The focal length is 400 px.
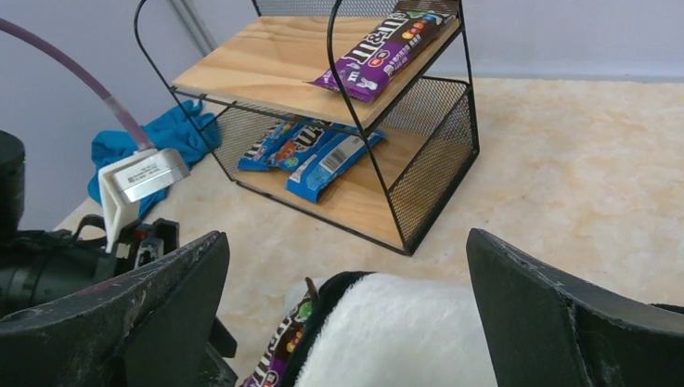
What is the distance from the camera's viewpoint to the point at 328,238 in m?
0.45

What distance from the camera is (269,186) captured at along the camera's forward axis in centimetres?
52.6

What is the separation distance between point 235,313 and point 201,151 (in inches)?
12.32

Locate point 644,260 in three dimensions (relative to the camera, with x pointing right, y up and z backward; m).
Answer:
(0.251, -0.055, -0.320)

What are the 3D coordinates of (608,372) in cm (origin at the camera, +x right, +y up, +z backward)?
(4.6, -3.1, -6.7)

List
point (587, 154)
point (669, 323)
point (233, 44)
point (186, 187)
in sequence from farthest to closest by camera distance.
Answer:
1. point (186, 187)
2. point (233, 44)
3. point (587, 154)
4. point (669, 323)

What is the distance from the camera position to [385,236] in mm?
411

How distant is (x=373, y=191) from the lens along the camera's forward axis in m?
0.46

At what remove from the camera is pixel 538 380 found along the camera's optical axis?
0.307 feet

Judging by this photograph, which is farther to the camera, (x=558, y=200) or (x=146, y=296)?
(x=558, y=200)

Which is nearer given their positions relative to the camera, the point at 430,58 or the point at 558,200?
the point at 430,58

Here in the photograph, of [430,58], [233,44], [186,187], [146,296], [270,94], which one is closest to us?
[146,296]

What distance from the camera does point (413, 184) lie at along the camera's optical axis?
44.3cm

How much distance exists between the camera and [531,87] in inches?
19.91

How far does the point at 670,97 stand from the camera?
0.42 metres

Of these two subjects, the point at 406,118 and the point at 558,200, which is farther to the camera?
the point at 406,118

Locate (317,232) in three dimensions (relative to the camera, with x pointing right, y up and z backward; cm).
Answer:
(-2.7, -4.4, -46.2)

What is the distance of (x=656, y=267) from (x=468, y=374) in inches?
10.21

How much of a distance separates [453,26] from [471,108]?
0.11 m

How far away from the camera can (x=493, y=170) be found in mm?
437

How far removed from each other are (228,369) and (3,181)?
7.27 inches

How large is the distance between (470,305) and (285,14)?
0.43 metres

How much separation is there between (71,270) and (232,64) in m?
0.27
